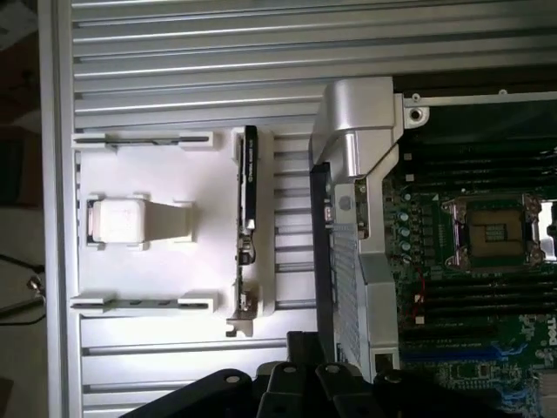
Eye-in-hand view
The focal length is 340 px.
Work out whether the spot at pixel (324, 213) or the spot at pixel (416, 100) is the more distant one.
the spot at pixel (324, 213)
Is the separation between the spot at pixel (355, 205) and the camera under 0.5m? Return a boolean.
true
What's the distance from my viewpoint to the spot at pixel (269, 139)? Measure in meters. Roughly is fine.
0.37m
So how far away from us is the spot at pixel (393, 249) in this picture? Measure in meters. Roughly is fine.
0.34m
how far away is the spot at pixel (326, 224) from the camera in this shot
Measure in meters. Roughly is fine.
0.34m
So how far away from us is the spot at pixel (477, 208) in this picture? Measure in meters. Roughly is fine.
0.34m
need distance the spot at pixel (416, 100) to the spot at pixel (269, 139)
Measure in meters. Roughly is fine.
0.19m
